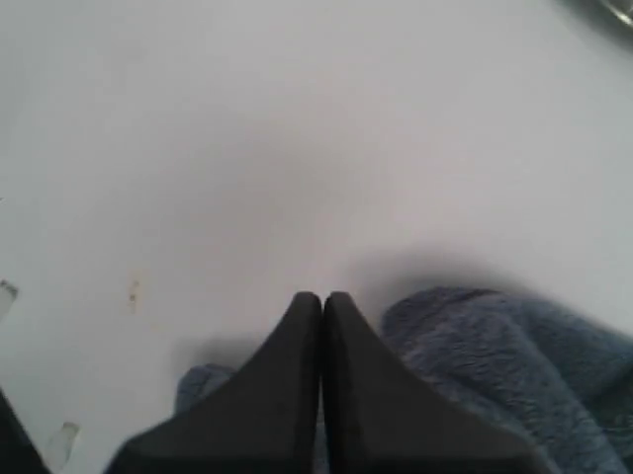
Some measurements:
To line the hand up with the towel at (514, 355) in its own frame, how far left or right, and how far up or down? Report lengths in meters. Right 0.069m, then down 0.032m
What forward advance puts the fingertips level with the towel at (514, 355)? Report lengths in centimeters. Around 4.3cm
